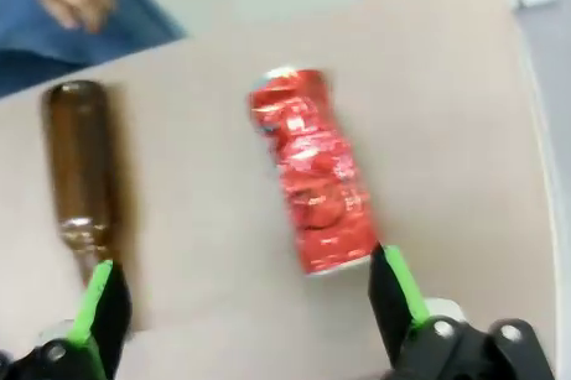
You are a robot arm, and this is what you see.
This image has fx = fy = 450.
Width-wise, the red can at (326, 194) comes in at 4.6 centimetres.
In camera coordinates, the red can at (326, 194) has a depth of 26.2 centimetres.
Lengthwise, the red can at (326, 194) comes in at around 12.6 centimetres.
